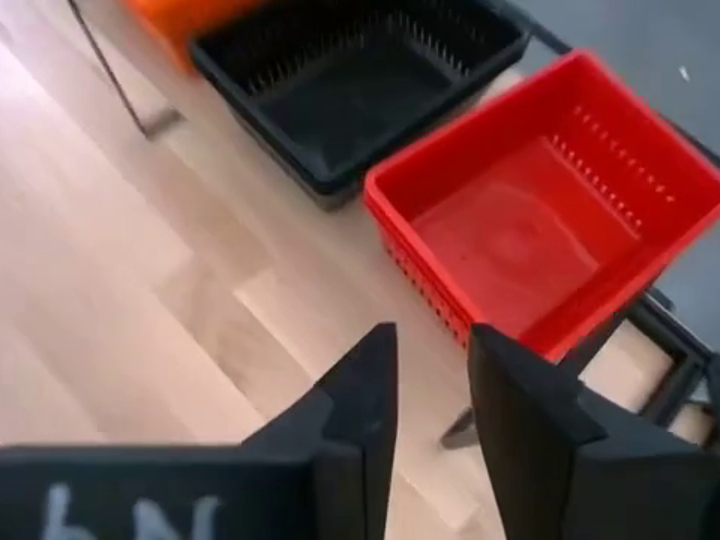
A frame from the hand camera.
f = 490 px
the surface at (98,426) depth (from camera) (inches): 14.9
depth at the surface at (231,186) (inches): 18.4
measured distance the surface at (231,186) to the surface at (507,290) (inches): 11.6
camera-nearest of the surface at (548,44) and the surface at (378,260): surface at (378,260)
